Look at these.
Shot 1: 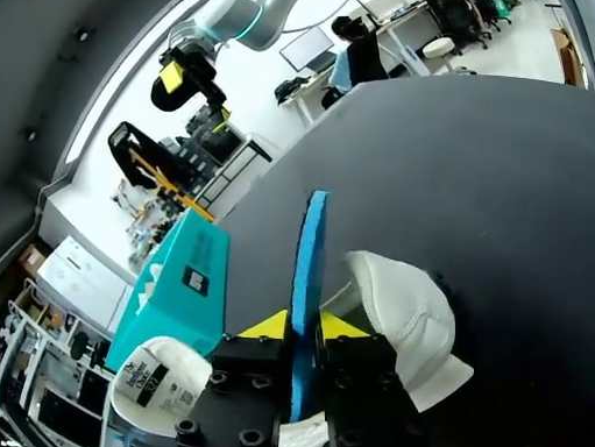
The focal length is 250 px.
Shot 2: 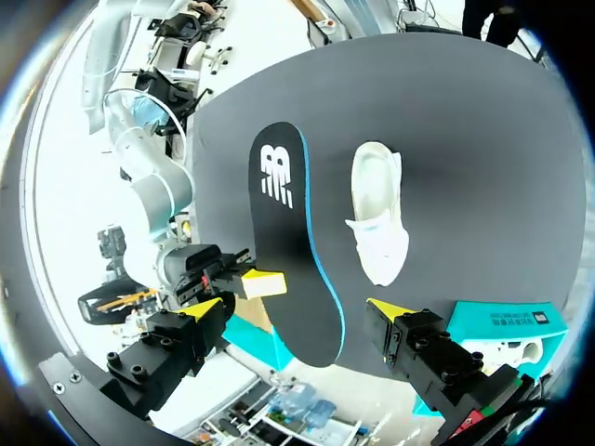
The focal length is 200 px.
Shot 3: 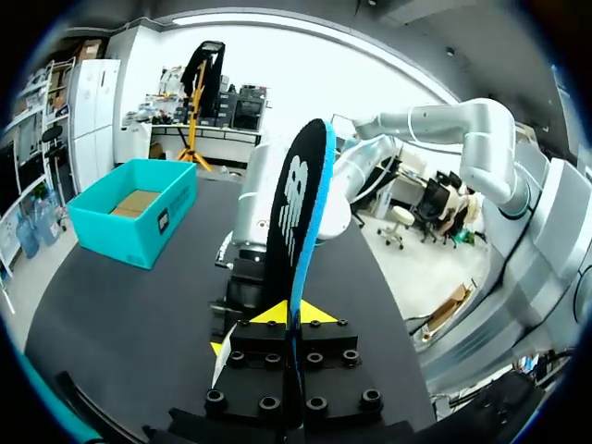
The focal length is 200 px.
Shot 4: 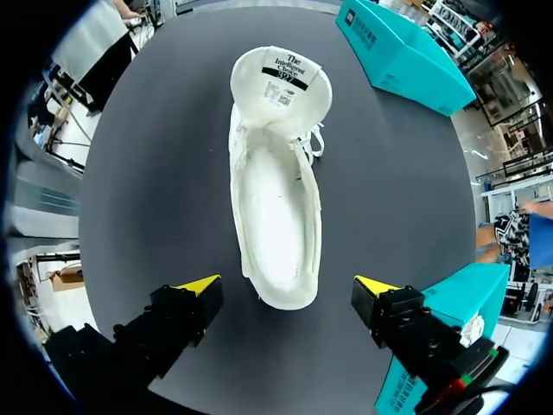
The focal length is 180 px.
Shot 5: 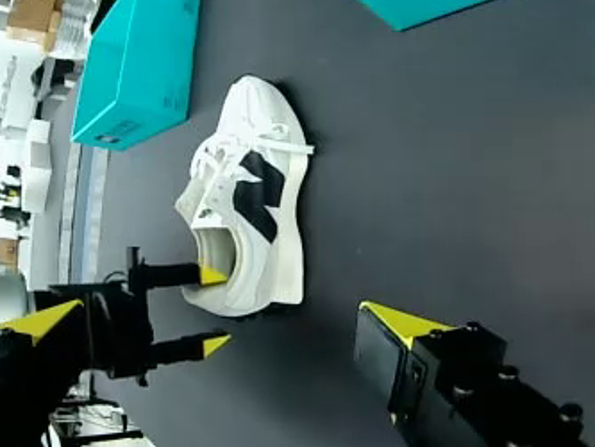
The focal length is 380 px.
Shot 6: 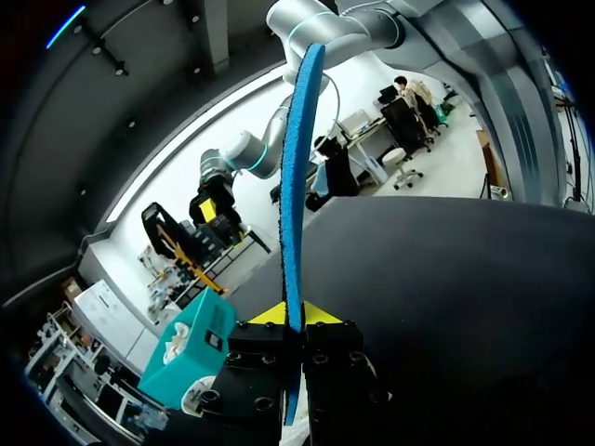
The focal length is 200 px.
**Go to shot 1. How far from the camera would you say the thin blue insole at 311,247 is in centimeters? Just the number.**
10.4

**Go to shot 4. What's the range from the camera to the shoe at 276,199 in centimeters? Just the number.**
21.9

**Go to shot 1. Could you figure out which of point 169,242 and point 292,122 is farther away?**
point 292,122

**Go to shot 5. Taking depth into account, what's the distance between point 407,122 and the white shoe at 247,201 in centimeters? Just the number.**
18.1

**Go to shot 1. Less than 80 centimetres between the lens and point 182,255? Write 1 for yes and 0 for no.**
1

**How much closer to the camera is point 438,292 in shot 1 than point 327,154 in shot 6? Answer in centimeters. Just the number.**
187.4

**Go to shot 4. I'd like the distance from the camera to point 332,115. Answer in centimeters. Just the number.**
26.7

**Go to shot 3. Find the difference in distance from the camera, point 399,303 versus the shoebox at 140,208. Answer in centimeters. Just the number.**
99.0

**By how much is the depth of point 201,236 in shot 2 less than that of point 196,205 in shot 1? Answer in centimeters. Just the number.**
157.9

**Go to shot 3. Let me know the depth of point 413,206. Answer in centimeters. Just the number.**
350.6

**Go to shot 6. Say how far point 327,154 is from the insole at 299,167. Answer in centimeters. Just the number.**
209.2

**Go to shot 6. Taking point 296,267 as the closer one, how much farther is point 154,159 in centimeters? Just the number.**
216.8

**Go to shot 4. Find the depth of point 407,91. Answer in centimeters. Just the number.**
27.6

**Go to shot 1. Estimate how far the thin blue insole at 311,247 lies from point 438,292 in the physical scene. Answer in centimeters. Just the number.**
7.2

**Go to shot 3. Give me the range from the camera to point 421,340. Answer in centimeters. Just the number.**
78.2

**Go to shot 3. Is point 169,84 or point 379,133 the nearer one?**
point 379,133

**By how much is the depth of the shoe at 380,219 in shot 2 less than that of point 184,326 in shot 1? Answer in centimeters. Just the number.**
7.2

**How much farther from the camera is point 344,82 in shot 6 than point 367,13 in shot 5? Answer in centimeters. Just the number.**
272.0

